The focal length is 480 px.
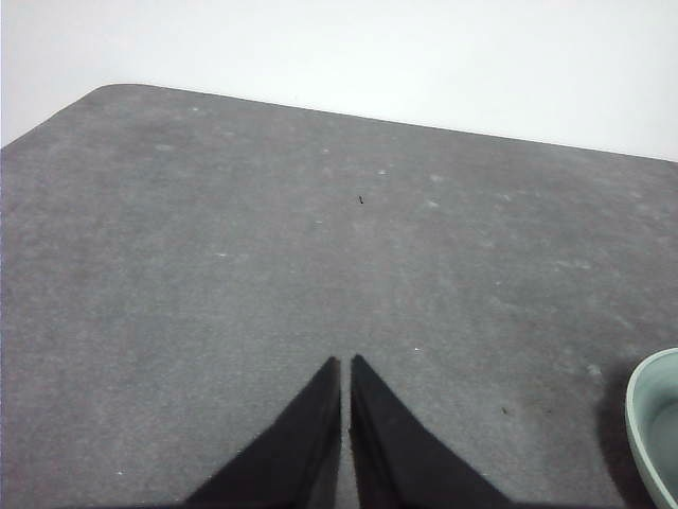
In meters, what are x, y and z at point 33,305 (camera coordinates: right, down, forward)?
(-0.188, 0.030, 0.290)

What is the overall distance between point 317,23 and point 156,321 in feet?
1.605

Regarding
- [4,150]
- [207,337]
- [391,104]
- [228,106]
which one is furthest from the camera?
[391,104]

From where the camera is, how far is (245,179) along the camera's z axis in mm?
476

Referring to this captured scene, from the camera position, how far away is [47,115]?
2.211 feet

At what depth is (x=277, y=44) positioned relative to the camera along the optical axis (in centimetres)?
64.5

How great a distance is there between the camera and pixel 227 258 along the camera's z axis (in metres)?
0.361

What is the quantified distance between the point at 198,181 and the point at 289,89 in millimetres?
283

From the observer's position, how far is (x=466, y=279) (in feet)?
1.277

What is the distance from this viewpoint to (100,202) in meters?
0.398

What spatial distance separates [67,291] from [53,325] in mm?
32

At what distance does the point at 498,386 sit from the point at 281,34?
538mm

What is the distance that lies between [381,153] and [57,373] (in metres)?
0.438

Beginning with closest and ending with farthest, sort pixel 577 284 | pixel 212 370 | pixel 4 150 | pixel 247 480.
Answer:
pixel 247 480, pixel 212 370, pixel 577 284, pixel 4 150

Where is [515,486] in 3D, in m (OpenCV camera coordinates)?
(0.083, 0.114, 0.239)

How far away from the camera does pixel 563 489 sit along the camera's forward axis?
0.242m

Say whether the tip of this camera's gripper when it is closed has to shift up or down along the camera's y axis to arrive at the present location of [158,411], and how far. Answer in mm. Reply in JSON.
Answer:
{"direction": "down", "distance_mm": 49}

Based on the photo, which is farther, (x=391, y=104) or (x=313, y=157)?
(x=391, y=104)

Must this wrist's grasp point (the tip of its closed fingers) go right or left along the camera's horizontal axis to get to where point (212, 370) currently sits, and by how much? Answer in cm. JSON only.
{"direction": "left", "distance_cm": 7.6}

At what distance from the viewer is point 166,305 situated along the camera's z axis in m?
0.307

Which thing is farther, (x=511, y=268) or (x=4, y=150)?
(x=4, y=150)

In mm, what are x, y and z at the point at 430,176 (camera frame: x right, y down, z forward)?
(97, -91, 558)

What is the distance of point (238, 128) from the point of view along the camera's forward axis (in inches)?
23.20

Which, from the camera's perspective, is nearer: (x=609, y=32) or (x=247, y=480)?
(x=247, y=480)

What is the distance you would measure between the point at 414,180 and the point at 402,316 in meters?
0.244

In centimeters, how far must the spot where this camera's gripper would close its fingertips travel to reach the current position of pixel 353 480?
13.1

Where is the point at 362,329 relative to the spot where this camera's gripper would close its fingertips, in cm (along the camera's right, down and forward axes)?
(1.0, 1.9, 19.5)
